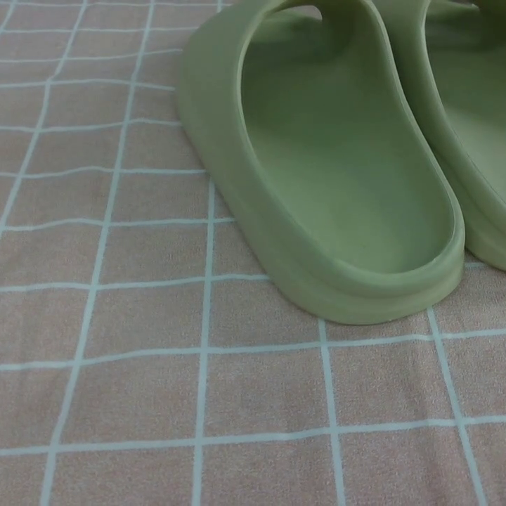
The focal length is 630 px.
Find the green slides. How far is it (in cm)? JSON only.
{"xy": [336, 161], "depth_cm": 32.1}
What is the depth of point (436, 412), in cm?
24.3
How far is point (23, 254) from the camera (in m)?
0.292
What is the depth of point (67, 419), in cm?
23.4
